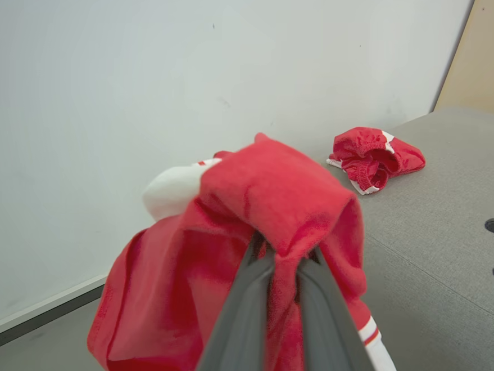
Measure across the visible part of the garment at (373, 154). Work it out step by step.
Actual span ≈ 12.4 cm
Edge pixels: (359, 127), (387, 182)
Span in pixels = √((387 − 359)² + (182 − 127)²) = 62 px
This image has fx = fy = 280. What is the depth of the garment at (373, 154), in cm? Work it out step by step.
Depth = focal length × actual span / span in pixels = 280 × 12.4 / 62 = 56.0 cm
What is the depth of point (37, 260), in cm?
57.0
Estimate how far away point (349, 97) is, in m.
1.024
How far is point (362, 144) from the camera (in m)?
0.529
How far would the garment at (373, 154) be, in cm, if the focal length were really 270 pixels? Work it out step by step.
Depth = focal length × actual span / span in pixels = 270 × 12.4 / 62 = 54.0 cm
